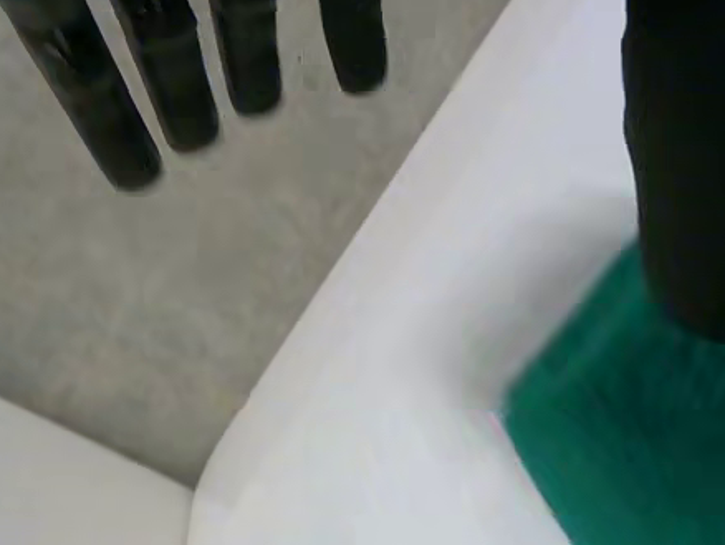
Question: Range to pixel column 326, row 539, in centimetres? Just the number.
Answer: 29.6

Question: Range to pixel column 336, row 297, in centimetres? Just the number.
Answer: 51.0

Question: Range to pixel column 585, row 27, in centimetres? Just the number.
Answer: 39.3

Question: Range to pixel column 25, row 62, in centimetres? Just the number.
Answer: 49.4

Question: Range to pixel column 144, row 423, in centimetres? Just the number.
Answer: 57.9

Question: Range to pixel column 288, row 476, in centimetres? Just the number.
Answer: 38.4

